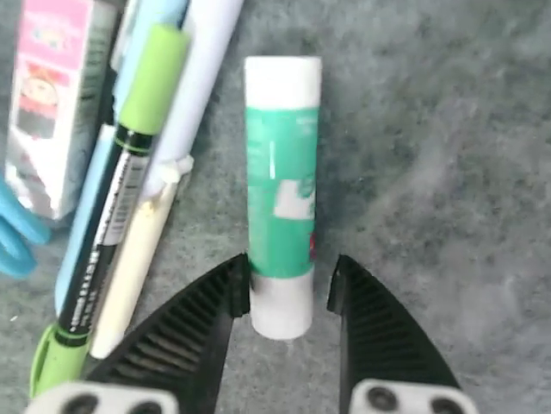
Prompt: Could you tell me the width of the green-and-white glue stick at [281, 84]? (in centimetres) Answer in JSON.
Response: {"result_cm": 1.9}

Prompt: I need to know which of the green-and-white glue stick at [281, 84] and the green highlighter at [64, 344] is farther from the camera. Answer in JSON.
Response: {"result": "green highlighter"}

